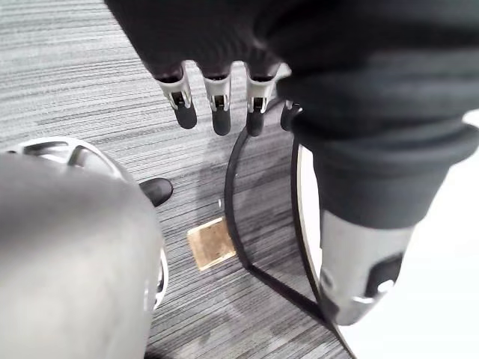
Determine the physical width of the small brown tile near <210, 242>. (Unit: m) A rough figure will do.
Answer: 0.10 m
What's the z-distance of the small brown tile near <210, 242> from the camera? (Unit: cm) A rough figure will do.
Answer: 57 cm
